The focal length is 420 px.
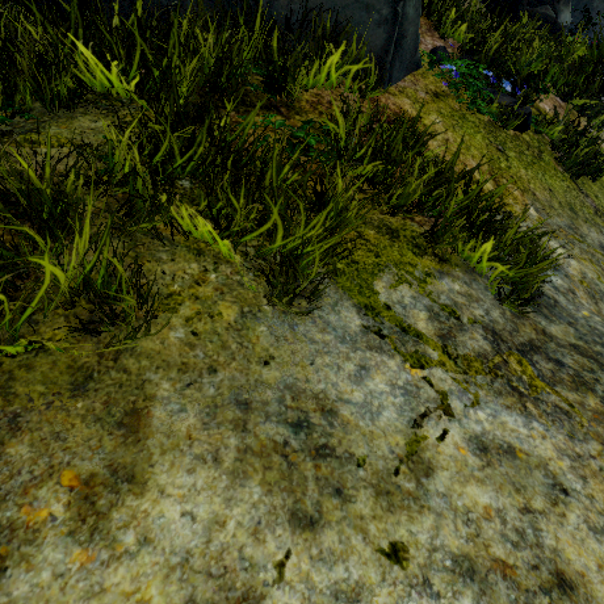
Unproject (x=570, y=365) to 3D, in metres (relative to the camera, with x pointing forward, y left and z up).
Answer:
(1.82, -1.18, -0.28)

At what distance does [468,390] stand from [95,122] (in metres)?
2.09

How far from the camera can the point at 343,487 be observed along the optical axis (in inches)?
41.4

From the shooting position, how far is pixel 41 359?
1148mm

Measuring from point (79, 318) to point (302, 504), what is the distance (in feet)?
2.56

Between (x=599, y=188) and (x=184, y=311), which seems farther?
(x=599, y=188)

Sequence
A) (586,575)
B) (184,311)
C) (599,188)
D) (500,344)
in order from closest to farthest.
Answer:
(586,575), (184,311), (500,344), (599,188)

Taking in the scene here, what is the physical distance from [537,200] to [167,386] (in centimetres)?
341

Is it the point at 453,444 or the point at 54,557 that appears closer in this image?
the point at 54,557

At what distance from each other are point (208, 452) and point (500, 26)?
614 cm

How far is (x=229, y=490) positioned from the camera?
0.98 meters

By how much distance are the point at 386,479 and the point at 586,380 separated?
1.19m

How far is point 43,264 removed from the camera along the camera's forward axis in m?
0.98

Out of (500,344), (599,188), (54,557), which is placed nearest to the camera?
(54,557)

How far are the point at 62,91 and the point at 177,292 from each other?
140 cm

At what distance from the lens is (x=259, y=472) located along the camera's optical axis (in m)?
1.03

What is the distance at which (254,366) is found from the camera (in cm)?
128

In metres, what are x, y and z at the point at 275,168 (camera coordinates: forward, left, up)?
(1.59, 0.10, 0.50)

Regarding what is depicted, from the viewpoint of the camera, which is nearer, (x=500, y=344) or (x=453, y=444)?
(x=453, y=444)

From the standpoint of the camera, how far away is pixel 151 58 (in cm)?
210

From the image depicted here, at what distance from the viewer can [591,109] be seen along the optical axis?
5627 mm

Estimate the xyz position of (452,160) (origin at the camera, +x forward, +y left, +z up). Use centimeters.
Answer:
(236, -84, 78)

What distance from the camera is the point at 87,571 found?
0.81 metres
